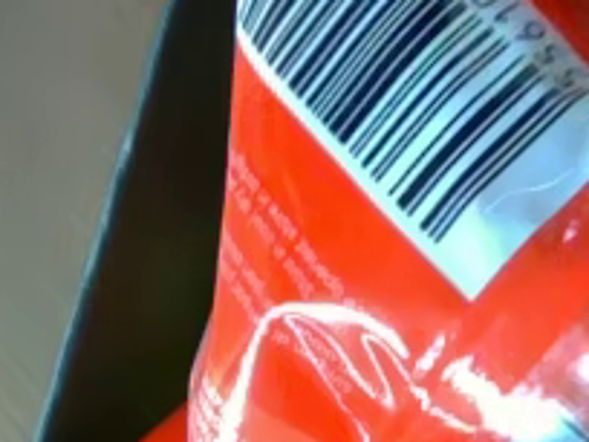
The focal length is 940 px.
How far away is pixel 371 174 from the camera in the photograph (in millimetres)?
92

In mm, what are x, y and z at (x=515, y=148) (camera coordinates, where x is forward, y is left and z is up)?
(85, -20, 7)

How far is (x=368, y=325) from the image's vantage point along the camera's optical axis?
94mm

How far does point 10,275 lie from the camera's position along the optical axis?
30.6 cm

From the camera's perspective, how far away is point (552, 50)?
0.084 m

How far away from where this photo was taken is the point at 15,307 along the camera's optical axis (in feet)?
1.011

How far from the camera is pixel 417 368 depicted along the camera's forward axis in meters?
0.091

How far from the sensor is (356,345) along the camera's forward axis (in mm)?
95

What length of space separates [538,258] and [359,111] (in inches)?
0.89

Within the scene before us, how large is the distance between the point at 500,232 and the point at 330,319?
0.067ft

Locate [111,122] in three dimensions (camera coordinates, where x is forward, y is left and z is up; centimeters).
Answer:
(26.1, 4.9, 2.6)

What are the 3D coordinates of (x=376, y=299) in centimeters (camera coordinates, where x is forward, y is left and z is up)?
(9.3, -0.8, -0.8)

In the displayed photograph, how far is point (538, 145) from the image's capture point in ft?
0.275

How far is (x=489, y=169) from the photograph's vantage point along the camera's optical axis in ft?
0.282
